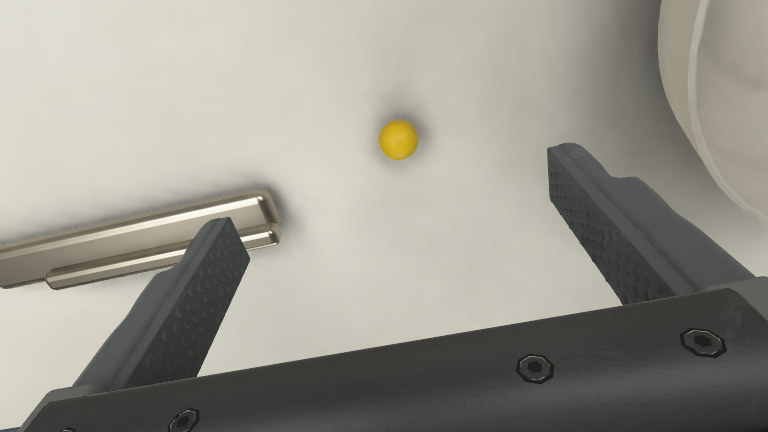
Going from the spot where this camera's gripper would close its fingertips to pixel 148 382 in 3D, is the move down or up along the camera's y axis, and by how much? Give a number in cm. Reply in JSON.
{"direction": "down", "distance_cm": 4.1}

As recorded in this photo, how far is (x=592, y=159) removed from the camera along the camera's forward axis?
0.126 m

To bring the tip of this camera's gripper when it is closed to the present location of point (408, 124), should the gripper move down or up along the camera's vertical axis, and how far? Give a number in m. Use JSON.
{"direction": "up", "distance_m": 0.041}

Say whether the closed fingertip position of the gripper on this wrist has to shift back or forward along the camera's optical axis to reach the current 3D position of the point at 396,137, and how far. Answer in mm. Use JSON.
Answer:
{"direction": "forward", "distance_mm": 49}

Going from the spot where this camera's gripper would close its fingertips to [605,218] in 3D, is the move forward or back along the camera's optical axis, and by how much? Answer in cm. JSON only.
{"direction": "back", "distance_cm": 4.9}

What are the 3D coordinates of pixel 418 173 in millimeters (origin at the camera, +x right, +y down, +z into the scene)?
(19, -23, 232)

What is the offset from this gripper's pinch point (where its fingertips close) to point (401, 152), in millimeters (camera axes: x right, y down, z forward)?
(7, -27, 52)

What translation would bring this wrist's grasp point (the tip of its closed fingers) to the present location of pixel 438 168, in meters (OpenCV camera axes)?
(0.028, -0.022, 0.077)

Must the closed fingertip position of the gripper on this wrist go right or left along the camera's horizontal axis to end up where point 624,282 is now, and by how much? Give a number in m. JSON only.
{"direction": "right", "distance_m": 0.054}

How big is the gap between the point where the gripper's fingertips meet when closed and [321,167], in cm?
8.7

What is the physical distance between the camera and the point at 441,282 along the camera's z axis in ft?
0.886

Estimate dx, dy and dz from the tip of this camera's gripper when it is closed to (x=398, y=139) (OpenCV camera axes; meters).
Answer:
(0.006, -0.033, 0.049)

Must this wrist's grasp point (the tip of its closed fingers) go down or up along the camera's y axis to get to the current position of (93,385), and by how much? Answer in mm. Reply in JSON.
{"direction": "down", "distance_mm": 38}

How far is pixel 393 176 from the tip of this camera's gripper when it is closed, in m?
0.082

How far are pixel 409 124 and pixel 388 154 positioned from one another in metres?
0.017

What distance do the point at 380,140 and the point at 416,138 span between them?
0.017 meters

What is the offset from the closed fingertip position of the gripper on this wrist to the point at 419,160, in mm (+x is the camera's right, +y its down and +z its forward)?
(17, -26, 75)

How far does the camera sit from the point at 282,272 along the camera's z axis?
266mm

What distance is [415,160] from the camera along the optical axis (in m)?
0.228

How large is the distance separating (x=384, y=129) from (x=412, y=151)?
17 mm
